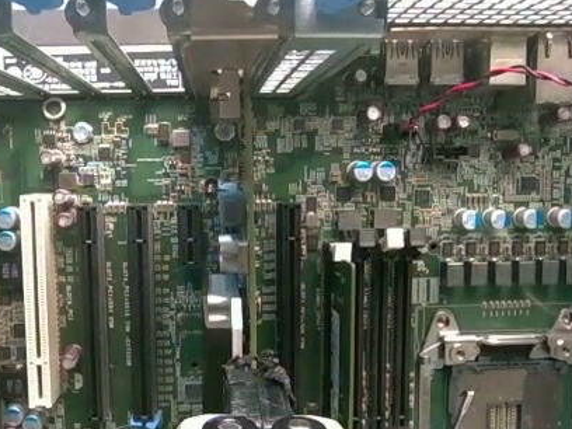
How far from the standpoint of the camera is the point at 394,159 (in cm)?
23.7

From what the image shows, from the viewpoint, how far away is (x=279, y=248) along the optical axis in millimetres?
231

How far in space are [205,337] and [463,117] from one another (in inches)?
5.38

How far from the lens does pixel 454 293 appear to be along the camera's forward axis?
9.69 inches

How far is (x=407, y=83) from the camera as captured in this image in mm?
221

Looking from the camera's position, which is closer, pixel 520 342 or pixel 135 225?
pixel 135 225

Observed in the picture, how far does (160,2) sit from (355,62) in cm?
12.4

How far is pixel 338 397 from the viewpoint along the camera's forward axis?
0.222 meters

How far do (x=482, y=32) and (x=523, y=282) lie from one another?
0.105 meters

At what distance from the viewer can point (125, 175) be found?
0.223 m

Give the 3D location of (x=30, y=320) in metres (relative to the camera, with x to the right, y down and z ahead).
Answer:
(-0.102, 0.042, 0.211)

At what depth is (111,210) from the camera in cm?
22.3

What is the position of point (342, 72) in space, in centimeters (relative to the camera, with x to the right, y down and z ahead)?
(2.3, -5.8, 23.0)

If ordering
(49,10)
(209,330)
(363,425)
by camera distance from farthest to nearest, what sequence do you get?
(363,425)
(209,330)
(49,10)

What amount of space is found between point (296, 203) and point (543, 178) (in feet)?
0.353

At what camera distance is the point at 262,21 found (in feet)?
0.396

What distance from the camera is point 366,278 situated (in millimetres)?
237

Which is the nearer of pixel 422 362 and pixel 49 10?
pixel 49 10

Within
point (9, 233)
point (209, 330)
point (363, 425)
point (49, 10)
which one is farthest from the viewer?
point (363, 425)

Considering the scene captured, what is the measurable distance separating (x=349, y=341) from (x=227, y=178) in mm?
81

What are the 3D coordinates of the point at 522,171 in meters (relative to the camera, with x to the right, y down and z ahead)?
(0.100, -0.018, 0.246)

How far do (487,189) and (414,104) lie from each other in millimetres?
48

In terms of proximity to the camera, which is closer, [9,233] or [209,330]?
[209,330]
